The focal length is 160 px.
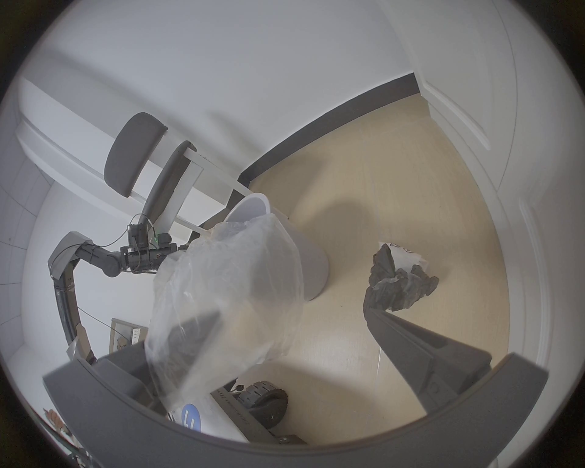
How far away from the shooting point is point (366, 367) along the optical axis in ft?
0.793

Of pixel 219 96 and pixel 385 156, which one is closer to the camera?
pixel 385 156

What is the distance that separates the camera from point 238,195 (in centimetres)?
99.6

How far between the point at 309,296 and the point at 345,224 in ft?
0.710

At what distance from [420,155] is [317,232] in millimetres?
388

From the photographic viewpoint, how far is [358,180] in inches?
17.94

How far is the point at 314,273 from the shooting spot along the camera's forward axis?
0.350 metres

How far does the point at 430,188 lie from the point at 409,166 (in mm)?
96

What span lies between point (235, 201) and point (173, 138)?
0.520 m

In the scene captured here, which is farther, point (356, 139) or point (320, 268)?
point (356, 139)

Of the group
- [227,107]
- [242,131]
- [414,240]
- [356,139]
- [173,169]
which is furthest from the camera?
[242,131]

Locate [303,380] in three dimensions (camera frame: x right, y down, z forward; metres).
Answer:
(0.027, 0.361, 0.305)

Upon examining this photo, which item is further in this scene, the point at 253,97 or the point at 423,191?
the point at 253,97

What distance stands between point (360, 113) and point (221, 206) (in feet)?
3.013

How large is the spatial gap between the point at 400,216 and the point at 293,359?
451 millimetres

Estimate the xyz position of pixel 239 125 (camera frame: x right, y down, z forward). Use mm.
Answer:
(-286, -580, 710)

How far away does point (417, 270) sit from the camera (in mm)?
205

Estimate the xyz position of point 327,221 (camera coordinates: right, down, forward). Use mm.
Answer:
(107, -40, 474)

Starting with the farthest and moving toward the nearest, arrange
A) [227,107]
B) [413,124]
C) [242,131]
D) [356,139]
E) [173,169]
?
[242,131] > [227,107] > [356,139] > [413,124] > [173,169]

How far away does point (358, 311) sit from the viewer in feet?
1.017

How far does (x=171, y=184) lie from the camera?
35.7 cm

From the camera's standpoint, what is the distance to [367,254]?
35.2 cm

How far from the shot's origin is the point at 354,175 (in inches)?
18.72
